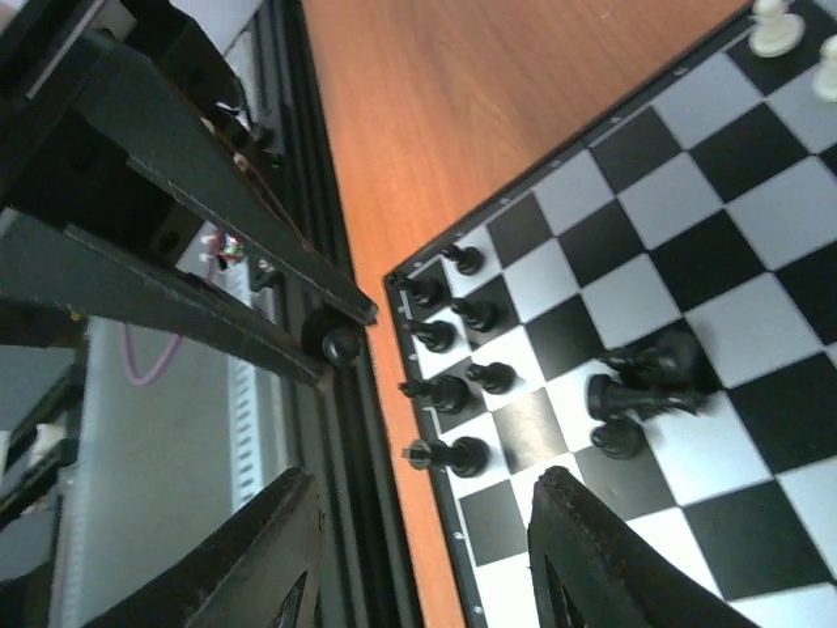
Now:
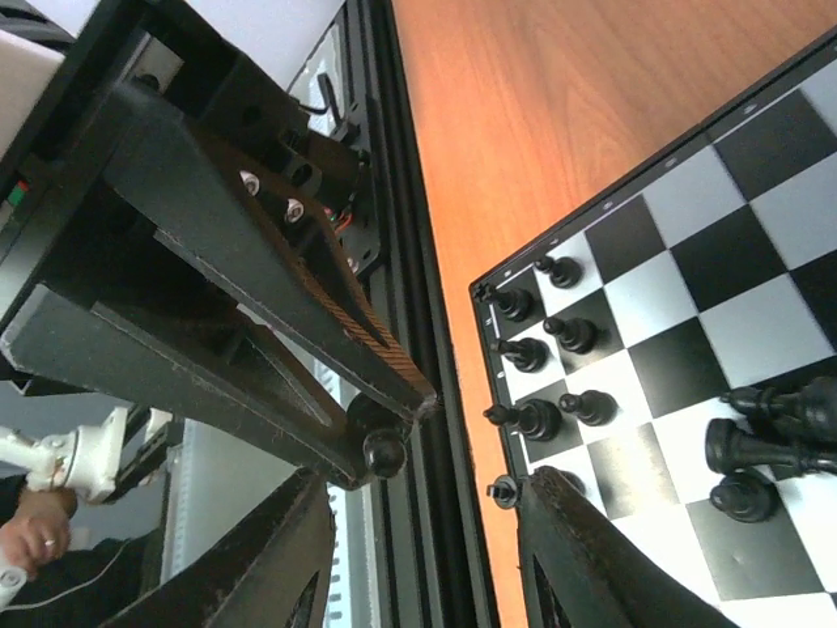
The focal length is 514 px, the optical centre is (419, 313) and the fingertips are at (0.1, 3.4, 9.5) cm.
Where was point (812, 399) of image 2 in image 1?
[665, 350]
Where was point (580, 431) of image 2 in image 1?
[484, 400]
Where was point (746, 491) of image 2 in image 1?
[618, 432]
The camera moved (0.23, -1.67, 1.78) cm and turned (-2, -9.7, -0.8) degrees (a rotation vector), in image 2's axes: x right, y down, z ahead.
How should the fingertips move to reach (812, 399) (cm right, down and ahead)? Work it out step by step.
In image 1: (665, 350)
Lens distortion: small
Corrected for the turn = (665, 350) rotated by (2, 9.7, 0.8) degrees = (781, 339)
Shift in y = 339 - 399 = -60 px
Pixels from centre = 339 - 313 = 26 px
Depth = (focal length * move down - pixels from centre * move ahead) / shift = (514 * (-1.67) - 26 * 1.78) / (-60) = (-858.38 - 46.28) / (-60) = -904.66 / (-60) = 15.1 cm
Right of the camera ~ 11.7 cm
Down from the camera ~ 2.6 cm
From the fingertips = (right, down, depth) - fingertips = (11.7, 2.6, 15.1) - (0.1, 3.4, 9.5) = (11.6, -0.8, 5.6) cm
Between the fingers? no
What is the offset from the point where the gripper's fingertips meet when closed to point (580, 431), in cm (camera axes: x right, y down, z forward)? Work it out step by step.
In image 1: (484, 400)
Lens distortion: small
Corrected for the turn = (484, 400) rotated by (2, 9.7, 0.8) degrees = (573, 386)
Shift in y = 386 - 431 = -45 px
Pixels from centre = 386 - 313 = 73 px
Depth = (focal length * move down - pixels from centre * move ahead) / shift = (514 * (-1.67) - 73 * 1.78) / (-45) = (-858.38 - 129.94) / (-45) = -988.32 / (-45) = 22.0 cm
Right of the camera = (x - centre x) * depth / focal length = (580 - 419) * 22.0 / 514 = 6.9 cm
Down from the camera = (y - centre y) * depth / focal length = (431 - 313) * 22.0 / 514 = 5.1 cm
From the fingertips = (right, down, depth) - fingertips = (6.9, 5.1, 22.0) - (0.1, 3.4, 9.5) = (6.8, 1.7, 12.5) cm
Between the fingers? no
